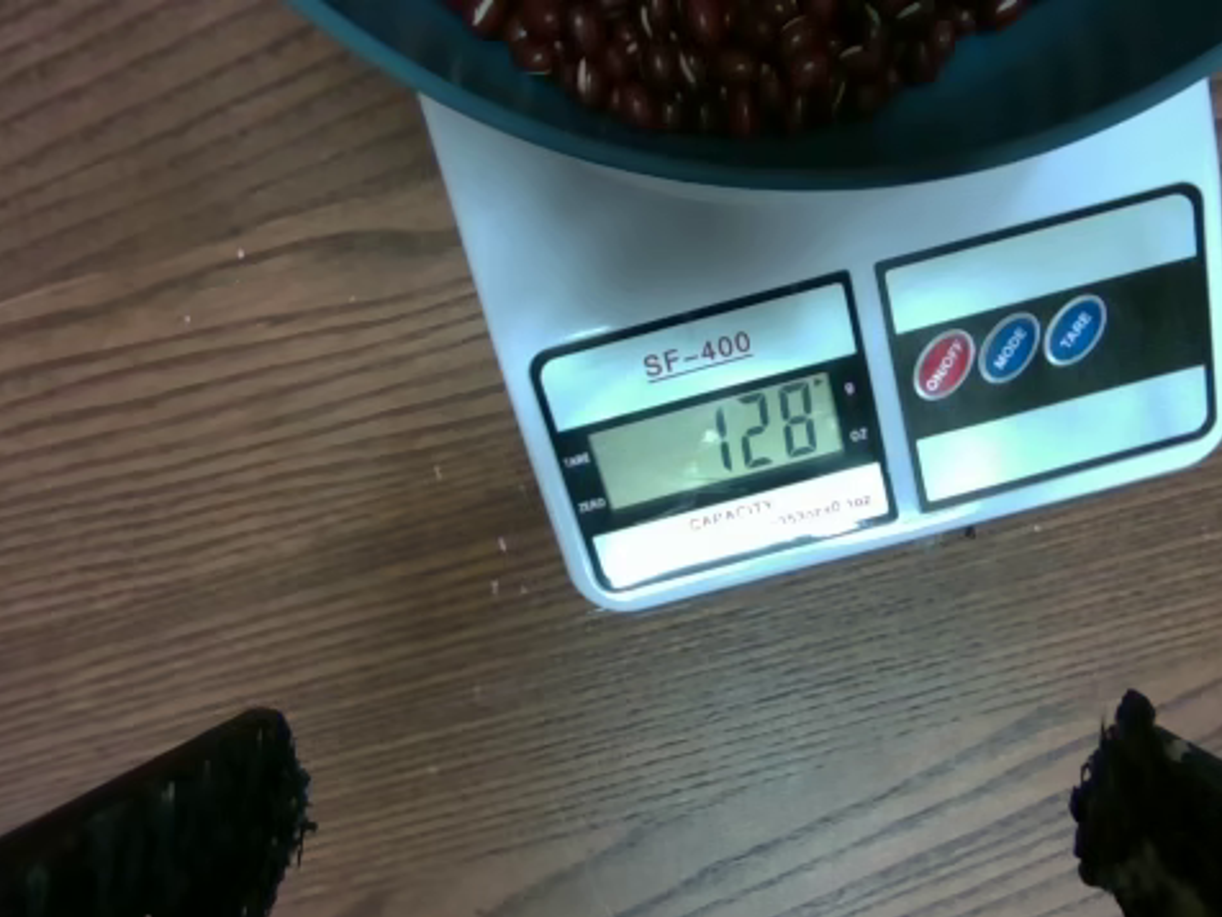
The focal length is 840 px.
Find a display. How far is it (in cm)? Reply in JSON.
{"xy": [768, 427], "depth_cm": 17.9}
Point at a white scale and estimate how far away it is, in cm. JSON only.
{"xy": [830, 373], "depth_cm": 17.6}
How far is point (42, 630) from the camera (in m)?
0.200
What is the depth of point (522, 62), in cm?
12.8
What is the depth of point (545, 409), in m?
0.175
